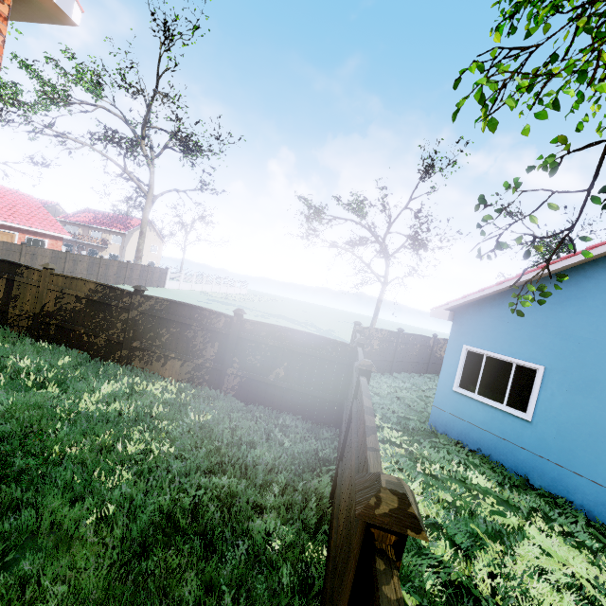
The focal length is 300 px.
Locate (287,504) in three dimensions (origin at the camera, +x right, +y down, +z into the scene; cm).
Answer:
(-25, 326, 491)

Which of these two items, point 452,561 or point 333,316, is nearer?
point 452,561

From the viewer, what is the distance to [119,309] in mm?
8953

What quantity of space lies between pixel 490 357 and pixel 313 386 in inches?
198

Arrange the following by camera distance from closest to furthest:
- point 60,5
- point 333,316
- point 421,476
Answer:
1. point 60,5
2. point 421,476
3. point 333,316

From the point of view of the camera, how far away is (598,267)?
6.94m

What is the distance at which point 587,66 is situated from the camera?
14.1 ft

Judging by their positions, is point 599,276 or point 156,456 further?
point 599,276

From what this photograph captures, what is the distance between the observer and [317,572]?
12.1ft

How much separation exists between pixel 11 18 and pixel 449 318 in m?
11.1

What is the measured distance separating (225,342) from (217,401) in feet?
5.18

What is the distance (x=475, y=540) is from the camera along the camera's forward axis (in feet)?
16.1

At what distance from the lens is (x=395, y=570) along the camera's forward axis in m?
1.33

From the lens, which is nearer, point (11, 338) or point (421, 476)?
point (421, 476)

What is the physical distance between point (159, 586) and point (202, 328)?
19.5 feet

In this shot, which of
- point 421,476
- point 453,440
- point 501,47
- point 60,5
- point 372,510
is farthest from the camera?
point 453,440

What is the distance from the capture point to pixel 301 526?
4422 millimetres

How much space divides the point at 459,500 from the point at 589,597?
2.02 m

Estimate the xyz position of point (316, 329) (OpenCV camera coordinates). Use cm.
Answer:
(138, 262, 3045)

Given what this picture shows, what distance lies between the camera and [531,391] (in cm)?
762

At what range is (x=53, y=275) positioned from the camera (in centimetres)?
930

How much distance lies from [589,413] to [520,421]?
141 centimetres

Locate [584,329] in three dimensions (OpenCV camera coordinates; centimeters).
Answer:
(649, 62, 698)
